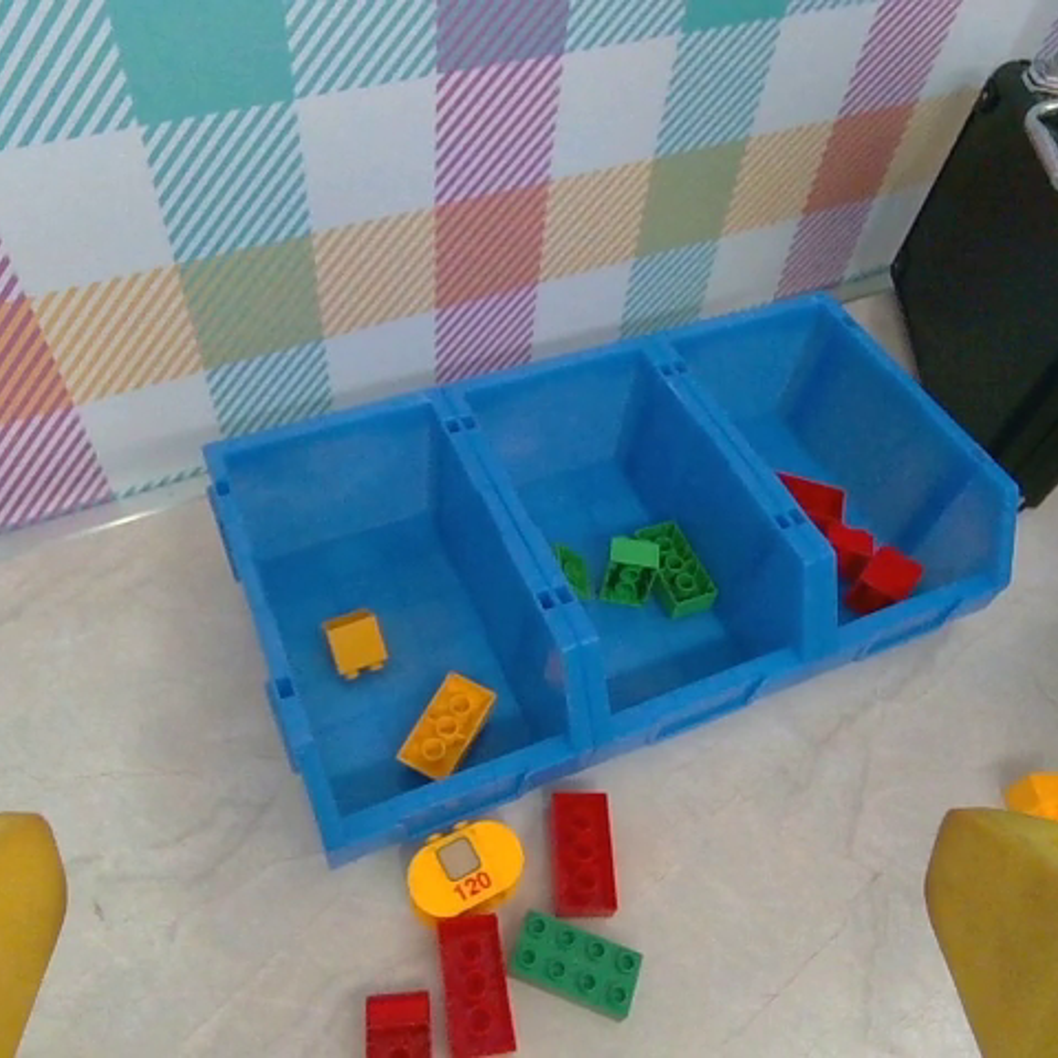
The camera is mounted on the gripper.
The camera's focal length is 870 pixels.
[INFO] the green brick at (574,964) overall length: 6.3 centimetres
[INFO] object width the green brick at (574,964): 3.4 centimetres
[INFO] true distance the bright blue three-compartment plastic tray at (417,508) to the green brick at (574,964): 31.2 centimetres
[INFO] farther item, the green brick at (574,964) vs the bright blue three-compartment plastic tray: the bright blue three-compartment plastic tray
